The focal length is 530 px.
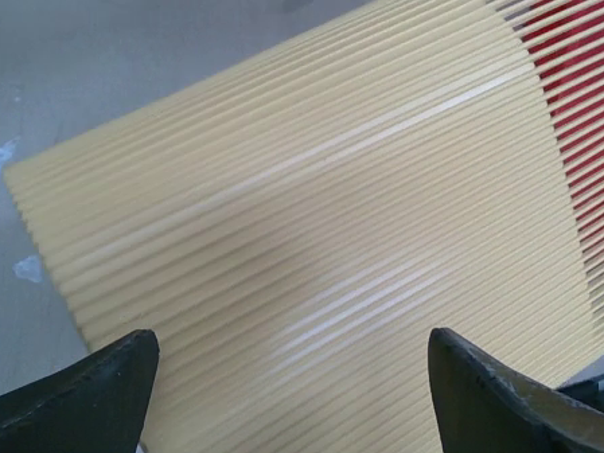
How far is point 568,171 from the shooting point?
215 millimetres

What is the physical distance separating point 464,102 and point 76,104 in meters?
0.26

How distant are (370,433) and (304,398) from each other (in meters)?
0.03

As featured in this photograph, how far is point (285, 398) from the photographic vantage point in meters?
0.17

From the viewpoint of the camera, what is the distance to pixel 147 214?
0.16m

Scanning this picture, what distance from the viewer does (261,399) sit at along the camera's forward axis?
0.17 metres

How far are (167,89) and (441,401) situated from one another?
1.025 ft

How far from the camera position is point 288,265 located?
0.17 m

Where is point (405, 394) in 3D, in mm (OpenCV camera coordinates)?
(39, 63, 191)

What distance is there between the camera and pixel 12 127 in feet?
1.09

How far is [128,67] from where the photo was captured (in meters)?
0.36

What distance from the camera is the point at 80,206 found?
0.16 meters

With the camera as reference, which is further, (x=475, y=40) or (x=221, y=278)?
(x=475, y=40)

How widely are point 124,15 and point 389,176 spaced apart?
26.5cm

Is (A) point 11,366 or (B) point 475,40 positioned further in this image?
(A) point 11,366

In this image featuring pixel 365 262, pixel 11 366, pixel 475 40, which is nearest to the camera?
pixel 365 262

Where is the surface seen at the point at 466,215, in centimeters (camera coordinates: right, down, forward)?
(6.2, -0.4, 19.7)
